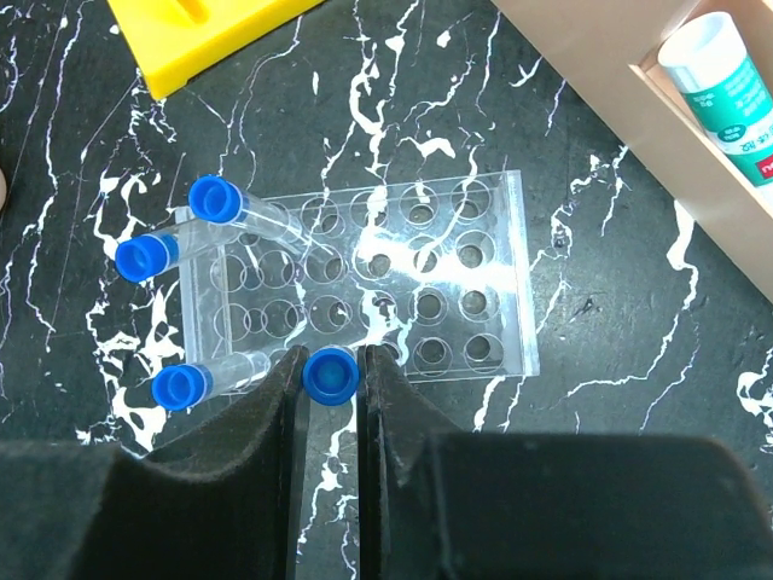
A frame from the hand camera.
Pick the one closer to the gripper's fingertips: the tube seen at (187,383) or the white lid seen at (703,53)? The tube
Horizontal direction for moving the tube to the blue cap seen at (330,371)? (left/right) Right
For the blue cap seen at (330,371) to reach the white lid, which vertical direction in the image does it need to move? Up
